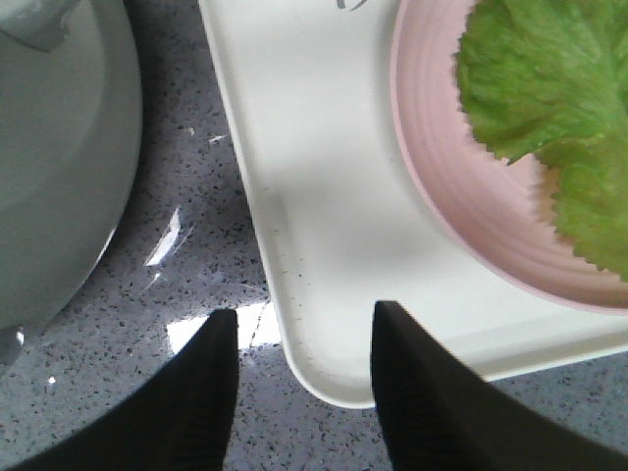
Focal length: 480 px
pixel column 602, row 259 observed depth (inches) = 8
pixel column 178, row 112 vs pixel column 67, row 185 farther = pixel column 178, row 112
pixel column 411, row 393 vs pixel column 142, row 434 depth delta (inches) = 1
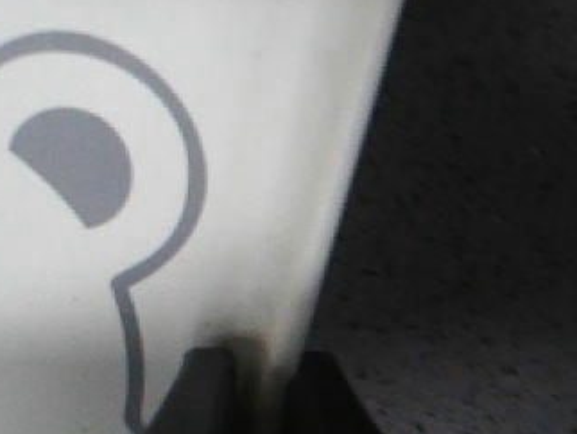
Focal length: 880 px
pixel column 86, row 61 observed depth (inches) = 4
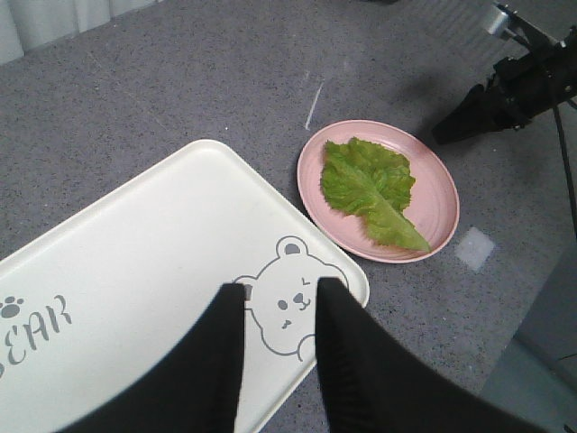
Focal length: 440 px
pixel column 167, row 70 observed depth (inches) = 23
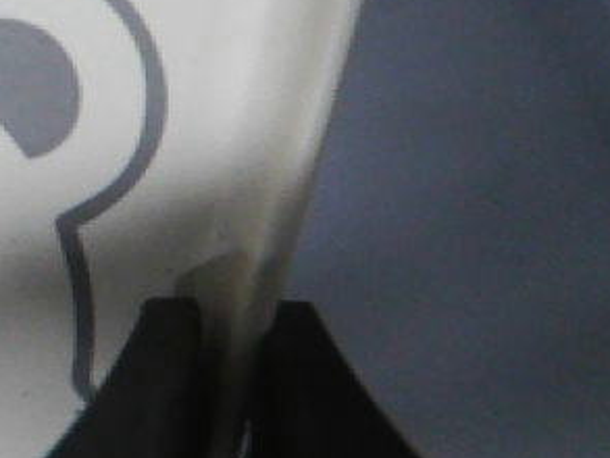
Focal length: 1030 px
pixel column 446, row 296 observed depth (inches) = 40
